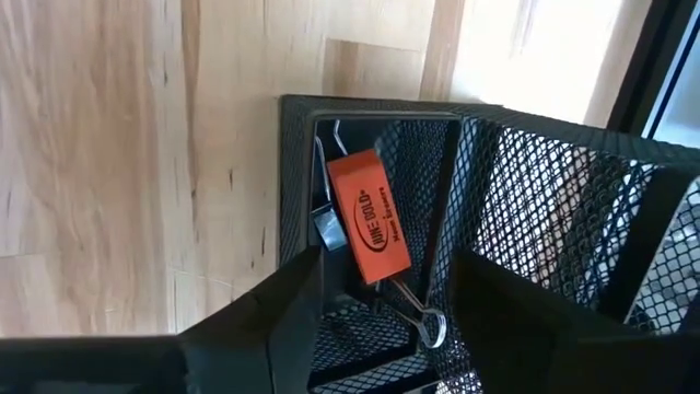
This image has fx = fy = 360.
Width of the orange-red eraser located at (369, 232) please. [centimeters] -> 2.1 cm
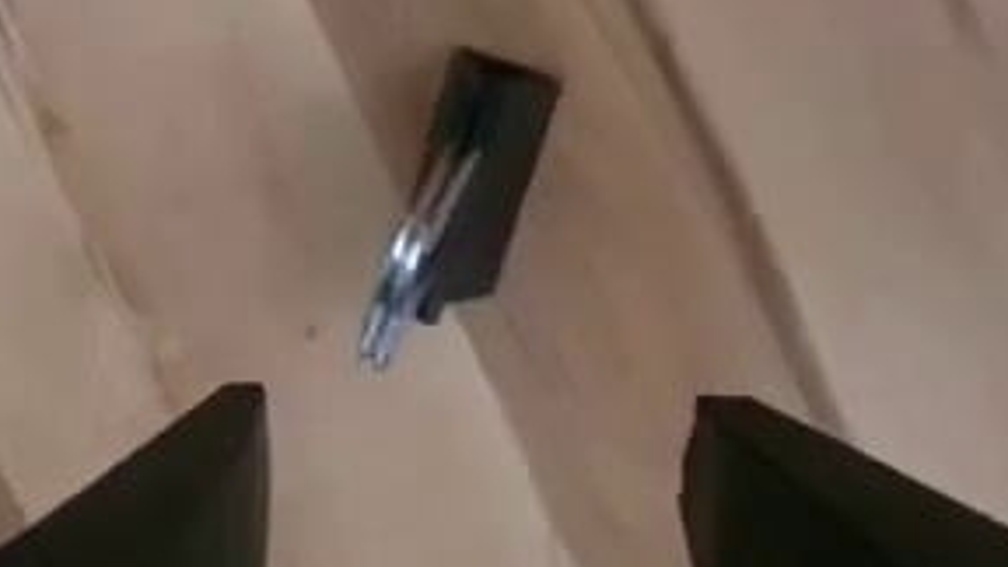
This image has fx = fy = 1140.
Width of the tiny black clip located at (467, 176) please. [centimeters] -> 1.5 cm
